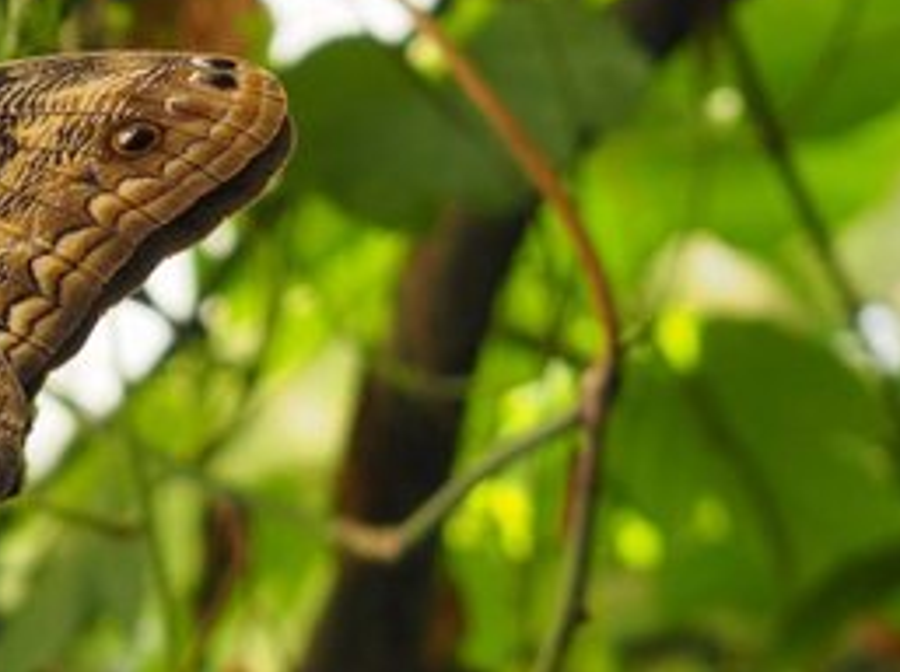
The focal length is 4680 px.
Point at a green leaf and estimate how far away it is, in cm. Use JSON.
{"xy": [435, 127], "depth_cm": 81.1}
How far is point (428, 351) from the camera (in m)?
0.870
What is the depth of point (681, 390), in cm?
98.7
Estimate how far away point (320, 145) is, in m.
0.815
